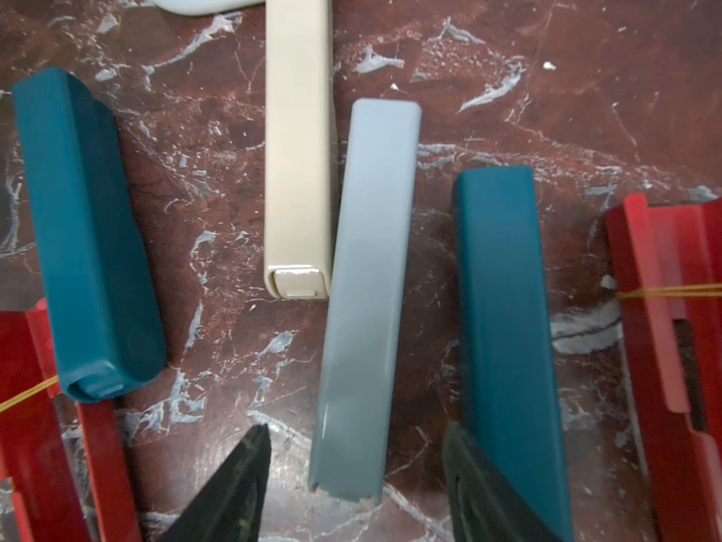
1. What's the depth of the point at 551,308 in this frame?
5.4 inches.
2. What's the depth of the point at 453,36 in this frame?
6.2 inches.
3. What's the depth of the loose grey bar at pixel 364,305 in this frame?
4.4 inches.
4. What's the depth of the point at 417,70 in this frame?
6.1 inches.
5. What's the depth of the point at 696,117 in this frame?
5.5 inches.
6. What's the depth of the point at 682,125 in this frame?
5.5 inches.
